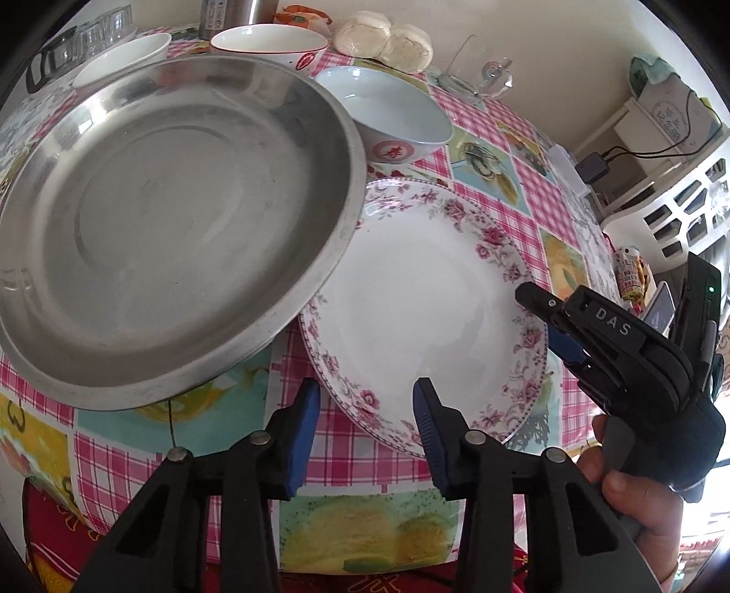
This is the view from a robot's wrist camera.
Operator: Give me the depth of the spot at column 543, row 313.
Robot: 160mm
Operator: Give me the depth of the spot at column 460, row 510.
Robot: 145mm
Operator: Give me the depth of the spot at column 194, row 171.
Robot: 127mm
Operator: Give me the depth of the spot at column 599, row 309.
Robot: 104mm
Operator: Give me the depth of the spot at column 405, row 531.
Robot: 130mm
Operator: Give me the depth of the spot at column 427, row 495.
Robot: 142mm
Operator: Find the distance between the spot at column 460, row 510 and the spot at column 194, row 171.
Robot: 271mm
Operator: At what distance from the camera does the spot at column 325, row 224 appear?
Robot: 120mm
